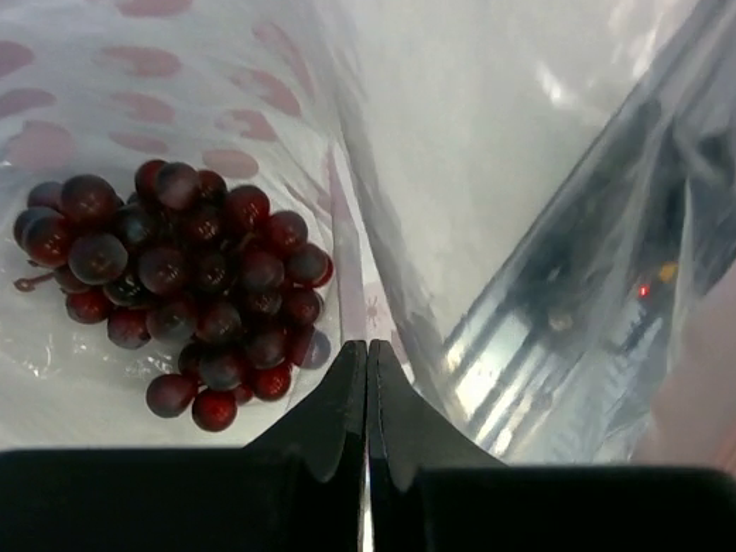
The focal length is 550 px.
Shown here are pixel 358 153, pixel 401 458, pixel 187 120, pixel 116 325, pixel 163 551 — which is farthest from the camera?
pixel 358 153

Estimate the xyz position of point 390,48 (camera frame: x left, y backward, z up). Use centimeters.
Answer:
(-1.3, -32.7, 13.4)

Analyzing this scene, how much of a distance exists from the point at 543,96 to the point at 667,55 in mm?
128

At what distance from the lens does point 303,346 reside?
25.2cm

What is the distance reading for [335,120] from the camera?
0.31m

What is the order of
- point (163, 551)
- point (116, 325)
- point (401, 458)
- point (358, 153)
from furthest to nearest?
point (358, 153), point (116, 325), point (401, 458), point (163, 551)

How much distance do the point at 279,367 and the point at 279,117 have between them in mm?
138

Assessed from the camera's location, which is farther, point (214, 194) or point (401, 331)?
point (401, 331)

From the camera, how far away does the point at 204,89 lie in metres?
0.28

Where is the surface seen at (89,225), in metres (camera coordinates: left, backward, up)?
(0.111, -0.219, 0.020)

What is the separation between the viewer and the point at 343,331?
301mm

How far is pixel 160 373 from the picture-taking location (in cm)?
26.8

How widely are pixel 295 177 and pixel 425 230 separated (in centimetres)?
8.5

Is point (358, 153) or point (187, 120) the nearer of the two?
point (187, 120)

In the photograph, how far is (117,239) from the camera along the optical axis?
0.22 meters

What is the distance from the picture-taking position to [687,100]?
42.2 centimetres

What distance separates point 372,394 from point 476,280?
25.2cm

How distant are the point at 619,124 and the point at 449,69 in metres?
0.14

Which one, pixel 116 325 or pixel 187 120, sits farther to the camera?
pixel 187 120

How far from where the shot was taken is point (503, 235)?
13.97 inches

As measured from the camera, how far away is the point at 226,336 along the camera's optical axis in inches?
9.09

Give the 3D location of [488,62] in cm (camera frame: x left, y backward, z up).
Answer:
(-7.7, -35.6, 13.7)

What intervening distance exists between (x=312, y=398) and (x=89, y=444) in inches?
8.02
